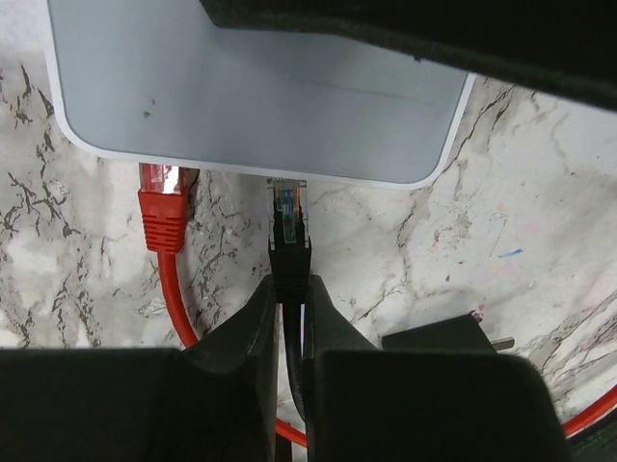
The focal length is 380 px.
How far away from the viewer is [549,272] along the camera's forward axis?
16.7cm

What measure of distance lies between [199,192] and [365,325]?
0.094 m

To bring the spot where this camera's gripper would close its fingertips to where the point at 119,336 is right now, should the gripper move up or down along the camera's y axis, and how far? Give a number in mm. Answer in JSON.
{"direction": "down", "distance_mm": 24}

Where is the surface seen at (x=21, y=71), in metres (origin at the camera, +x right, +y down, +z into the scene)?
(-0.081, -0.046, 0.105)

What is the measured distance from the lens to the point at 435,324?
0.567 ft

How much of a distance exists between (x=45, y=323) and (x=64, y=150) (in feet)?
0.250

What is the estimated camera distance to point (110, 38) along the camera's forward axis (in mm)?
83

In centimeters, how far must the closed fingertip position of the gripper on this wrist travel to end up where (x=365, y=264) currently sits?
3.0

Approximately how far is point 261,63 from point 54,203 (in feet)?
0.289

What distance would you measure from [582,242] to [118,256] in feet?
0.618

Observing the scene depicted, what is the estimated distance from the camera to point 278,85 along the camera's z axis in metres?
0.092

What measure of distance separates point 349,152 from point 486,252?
0.088 m

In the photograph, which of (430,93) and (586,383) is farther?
(586,383)

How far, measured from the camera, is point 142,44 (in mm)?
84

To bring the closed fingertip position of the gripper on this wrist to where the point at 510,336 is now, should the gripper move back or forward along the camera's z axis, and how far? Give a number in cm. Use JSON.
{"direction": "forward", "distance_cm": 3.7}

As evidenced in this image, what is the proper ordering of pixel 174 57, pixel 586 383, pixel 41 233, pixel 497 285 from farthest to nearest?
pixel 586 383 → pixel 497 285 → pixel 41 233 → pixel 174 57

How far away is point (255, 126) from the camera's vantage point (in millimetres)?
97

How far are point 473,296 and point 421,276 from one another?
3.0 centimetres

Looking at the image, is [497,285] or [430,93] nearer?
[430,93]

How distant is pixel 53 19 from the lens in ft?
0.262

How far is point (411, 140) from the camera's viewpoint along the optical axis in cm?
10.3

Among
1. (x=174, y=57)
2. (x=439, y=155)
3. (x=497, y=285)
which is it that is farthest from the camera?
(x=497, y=285)

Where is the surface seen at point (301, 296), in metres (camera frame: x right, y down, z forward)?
(-0.004, 0.021, 0.129)

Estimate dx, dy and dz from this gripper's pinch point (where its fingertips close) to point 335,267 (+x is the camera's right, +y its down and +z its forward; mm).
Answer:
(16, -6, 2)

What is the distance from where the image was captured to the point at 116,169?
0.122m

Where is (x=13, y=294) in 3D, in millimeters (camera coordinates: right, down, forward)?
(-113, 22, 141)

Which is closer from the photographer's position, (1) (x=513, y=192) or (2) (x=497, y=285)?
(1) (x=513, y=192)
